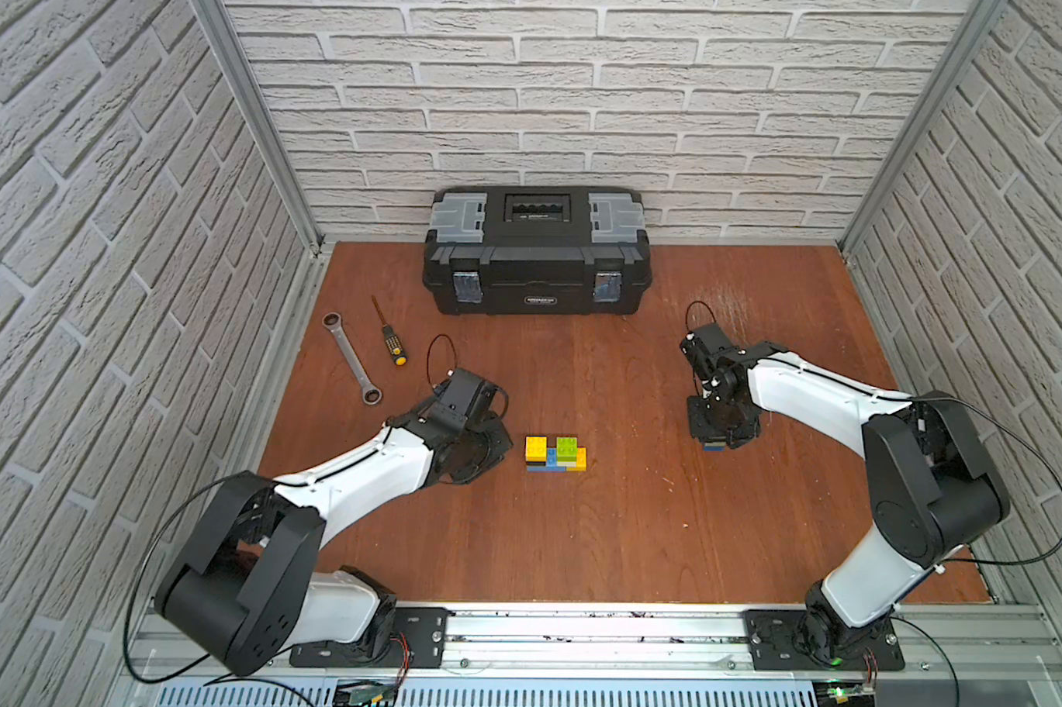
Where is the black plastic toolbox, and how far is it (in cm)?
(489, 250), 97.0 cm
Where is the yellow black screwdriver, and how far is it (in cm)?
(393, 345), 102.5 cm
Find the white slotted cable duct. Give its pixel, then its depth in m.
(267, 698), 0.714 m
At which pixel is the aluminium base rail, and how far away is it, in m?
(497, 644), 0.771 m
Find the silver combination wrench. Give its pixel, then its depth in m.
(370, 394), 0.986 m
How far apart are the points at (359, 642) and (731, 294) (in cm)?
86.7
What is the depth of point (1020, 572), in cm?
81.8
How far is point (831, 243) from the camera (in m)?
1.26
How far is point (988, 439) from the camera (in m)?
0.87
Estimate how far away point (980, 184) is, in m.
0.89
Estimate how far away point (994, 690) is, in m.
0.77
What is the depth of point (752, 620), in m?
0.77
